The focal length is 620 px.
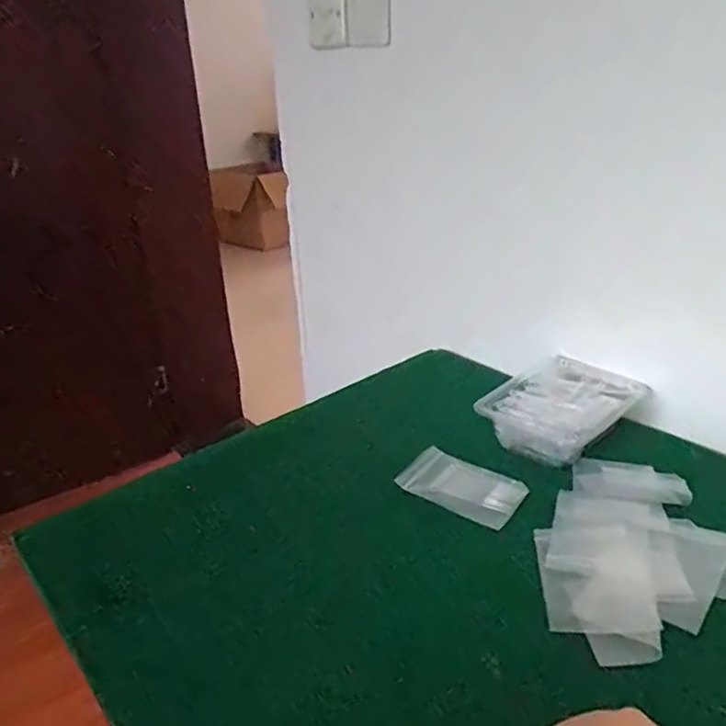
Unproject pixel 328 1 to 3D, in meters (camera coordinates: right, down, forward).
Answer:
(-0.048, -0.503, 0.859)

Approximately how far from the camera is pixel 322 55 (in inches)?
35.93

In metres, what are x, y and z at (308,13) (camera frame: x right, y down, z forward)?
(-0.077, -0.494, 0.872)

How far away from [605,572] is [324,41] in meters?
0.787

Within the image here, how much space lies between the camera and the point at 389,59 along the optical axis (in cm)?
87.2

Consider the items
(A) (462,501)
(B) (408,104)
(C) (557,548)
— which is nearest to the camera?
(C) (557,548)

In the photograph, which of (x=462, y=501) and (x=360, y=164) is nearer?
(x=462, y=501)

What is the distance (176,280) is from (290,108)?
372 mm

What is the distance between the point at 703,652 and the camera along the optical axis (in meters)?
0.451

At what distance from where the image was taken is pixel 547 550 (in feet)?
1.796

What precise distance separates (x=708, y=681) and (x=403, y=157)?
831mm

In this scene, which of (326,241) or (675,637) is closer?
(675,637)

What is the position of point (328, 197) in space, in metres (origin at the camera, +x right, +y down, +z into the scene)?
(-0.059, -0.285, 1.062)

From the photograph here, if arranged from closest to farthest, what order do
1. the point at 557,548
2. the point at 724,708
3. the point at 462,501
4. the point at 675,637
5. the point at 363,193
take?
the point at 724,708
the point at 675,637
the point at 557,548
the point at 462,501
the point at 363,193

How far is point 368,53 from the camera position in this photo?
87.4 cm

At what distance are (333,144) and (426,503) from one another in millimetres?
643

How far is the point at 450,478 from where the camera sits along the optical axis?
64.9cm

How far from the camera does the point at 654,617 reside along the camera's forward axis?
474 millimetres

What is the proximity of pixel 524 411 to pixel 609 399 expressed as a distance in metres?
0.100

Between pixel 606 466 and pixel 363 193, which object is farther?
pixel 363 193

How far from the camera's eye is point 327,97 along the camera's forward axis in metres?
0.950

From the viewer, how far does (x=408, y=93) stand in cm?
92.4

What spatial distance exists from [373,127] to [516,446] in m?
0.586
